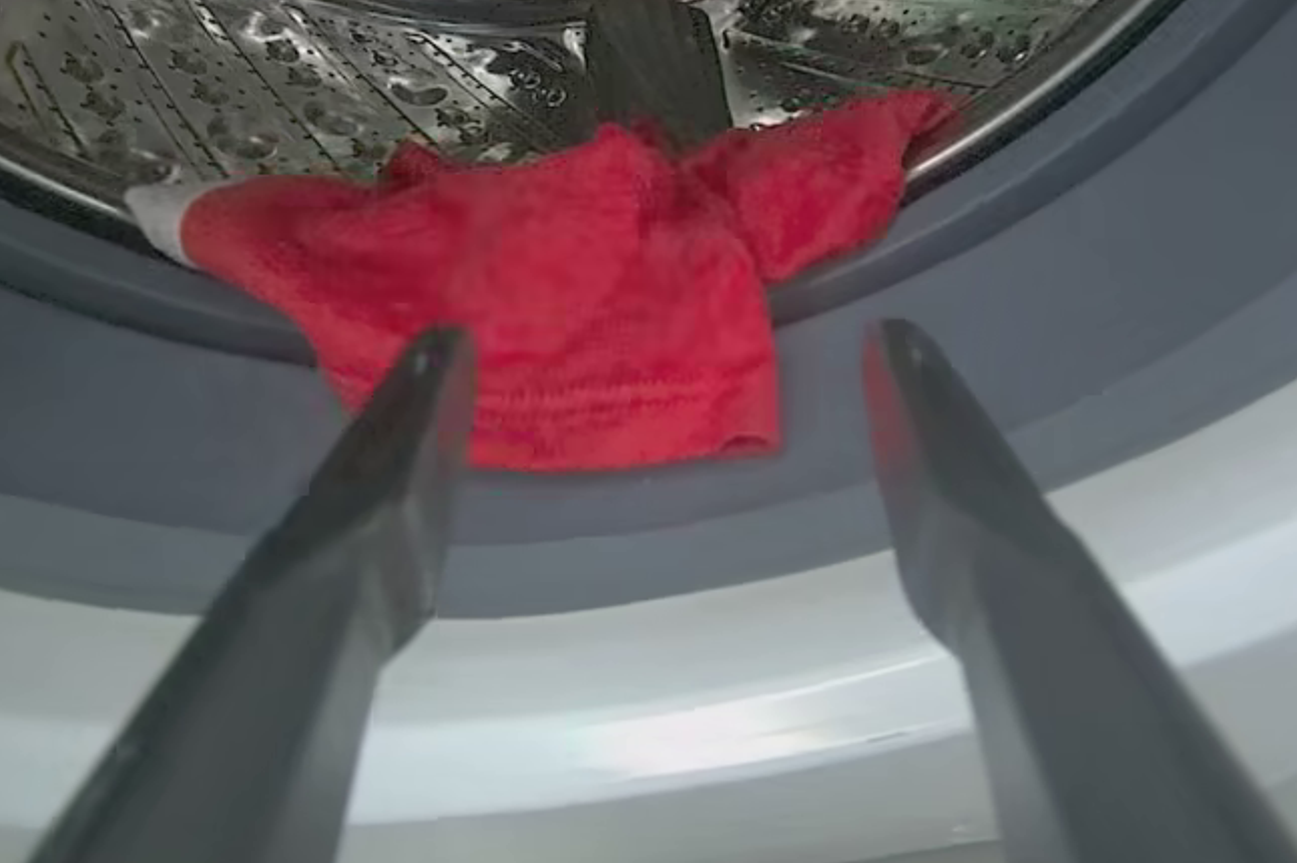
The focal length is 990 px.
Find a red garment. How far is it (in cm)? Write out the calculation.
Location: (601, 255)
Opposite edges: (540, 159), (573, 468)
Apparent span = sqrt((573 - 540)^2 + (468 - 159)^2) = 311 px
True span ≈ 6.7 cm
Distance from the camera = focal length * true span / apparent span = 990 * 6.7 / 311 = 21.3 cm
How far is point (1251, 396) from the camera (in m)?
0.189
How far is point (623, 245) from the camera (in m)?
0.207
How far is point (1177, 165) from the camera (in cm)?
19.0
